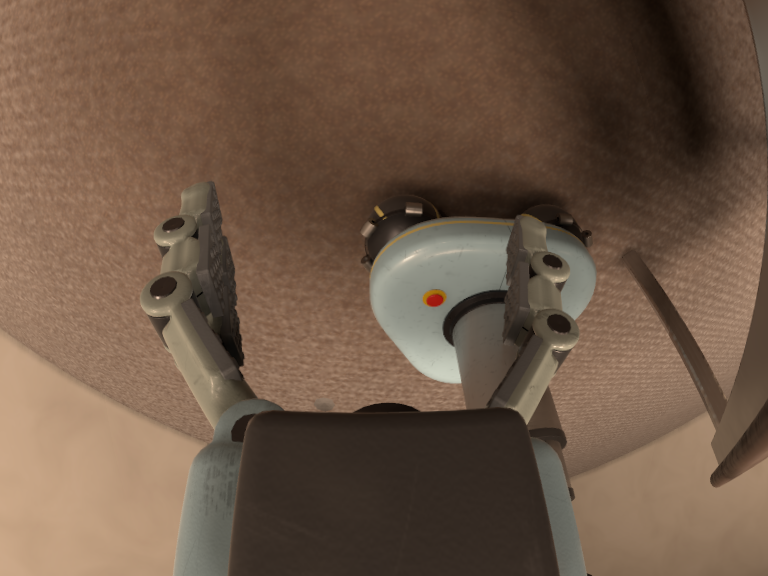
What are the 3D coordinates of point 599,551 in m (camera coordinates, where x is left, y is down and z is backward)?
(-1.959, 2.395, -2.297)

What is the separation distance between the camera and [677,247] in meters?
0.959

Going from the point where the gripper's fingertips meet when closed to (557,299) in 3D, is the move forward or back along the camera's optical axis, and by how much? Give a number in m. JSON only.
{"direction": "back", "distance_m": 0.033}

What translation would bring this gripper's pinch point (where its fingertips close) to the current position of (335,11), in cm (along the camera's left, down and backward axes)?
(8.4, -49.0, -39.6)

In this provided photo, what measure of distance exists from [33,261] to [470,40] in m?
1.519

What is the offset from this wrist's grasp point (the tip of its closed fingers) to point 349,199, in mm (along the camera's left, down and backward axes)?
(75, -183, -694)

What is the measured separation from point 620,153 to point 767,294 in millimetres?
733

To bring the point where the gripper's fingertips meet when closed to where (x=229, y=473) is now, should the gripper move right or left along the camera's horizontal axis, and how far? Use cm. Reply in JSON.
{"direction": "left", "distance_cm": 1.8}

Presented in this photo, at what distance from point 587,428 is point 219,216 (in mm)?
2493

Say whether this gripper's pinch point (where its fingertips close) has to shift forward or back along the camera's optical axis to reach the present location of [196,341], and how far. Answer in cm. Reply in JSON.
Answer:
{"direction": "back", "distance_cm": 7.2}

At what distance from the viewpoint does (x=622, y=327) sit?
124.3cm

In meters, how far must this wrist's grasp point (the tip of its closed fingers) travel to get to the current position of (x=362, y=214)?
0.742

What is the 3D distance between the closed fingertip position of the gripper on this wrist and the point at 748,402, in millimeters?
503

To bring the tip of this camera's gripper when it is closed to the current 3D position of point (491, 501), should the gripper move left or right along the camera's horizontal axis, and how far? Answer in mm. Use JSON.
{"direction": "right", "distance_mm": 16}

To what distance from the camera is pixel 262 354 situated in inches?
49.31

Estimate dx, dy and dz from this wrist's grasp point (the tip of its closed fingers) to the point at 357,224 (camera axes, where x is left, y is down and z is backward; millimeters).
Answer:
(59, -132, -744)

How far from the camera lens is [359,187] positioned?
81.6cm

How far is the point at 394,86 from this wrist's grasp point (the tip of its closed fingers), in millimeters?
636

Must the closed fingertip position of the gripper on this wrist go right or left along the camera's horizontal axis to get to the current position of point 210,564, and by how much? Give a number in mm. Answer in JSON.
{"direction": "left", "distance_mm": 19}

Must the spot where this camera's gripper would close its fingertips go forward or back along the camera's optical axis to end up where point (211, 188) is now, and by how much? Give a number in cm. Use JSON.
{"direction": "back", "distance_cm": 2.3}
